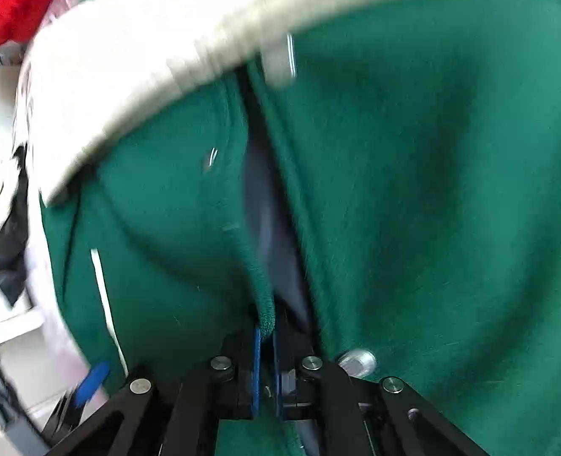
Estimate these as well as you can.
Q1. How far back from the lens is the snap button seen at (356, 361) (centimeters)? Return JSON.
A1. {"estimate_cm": 10.0}

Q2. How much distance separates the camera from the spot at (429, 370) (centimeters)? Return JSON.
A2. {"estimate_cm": 9.2}

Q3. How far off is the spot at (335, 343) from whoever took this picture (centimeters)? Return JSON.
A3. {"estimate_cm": 10.3}

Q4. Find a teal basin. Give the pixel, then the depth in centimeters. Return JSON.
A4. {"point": null, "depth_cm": null}

